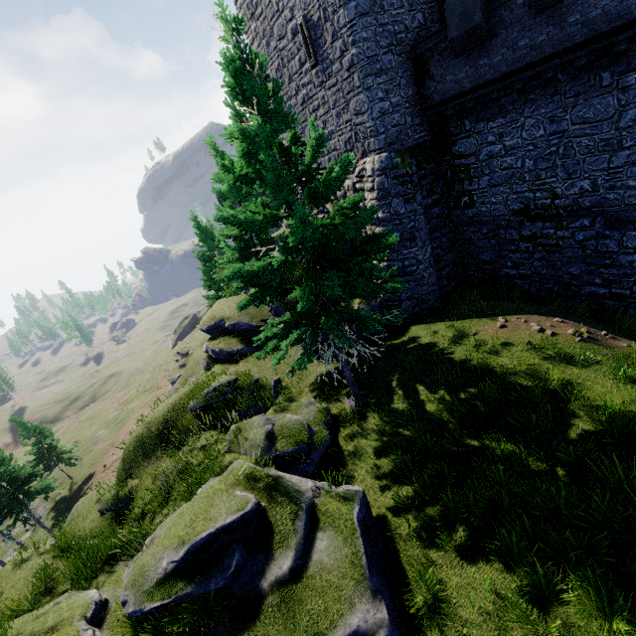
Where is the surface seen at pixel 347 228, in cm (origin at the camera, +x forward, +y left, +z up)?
(860, -79, 243)

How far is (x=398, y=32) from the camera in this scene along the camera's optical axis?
46.5 feet

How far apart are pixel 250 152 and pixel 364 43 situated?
32.7ft

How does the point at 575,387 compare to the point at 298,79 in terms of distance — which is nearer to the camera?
the point at 575,387

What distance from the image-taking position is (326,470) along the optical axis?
36.3ft

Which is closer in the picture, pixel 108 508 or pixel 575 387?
pixel 575 387

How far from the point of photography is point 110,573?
926 cm

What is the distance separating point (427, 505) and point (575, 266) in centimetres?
1198

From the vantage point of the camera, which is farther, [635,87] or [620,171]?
[620,171]

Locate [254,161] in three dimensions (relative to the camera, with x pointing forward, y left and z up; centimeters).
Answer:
(795, 158, 391)

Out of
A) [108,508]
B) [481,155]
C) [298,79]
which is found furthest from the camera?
[298,79]

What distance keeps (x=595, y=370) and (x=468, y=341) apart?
13.3 ft

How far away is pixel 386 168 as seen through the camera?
1495 centimetres

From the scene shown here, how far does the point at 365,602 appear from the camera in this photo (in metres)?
6.37

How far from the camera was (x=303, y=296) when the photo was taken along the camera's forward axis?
783 cm

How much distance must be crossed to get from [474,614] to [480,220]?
16.1 m

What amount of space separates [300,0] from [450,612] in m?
22.6

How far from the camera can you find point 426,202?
16.3 metres

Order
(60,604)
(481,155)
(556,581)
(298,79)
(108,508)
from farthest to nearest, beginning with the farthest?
(298,79)
(481,155)
(108,508)
(60,604)
(556,581)

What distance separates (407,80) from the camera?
15.0m

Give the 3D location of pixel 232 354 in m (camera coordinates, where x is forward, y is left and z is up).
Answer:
(21.55, 5.82, -2.46)

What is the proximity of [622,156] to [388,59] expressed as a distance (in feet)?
33.1

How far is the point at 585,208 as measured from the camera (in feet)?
42.7
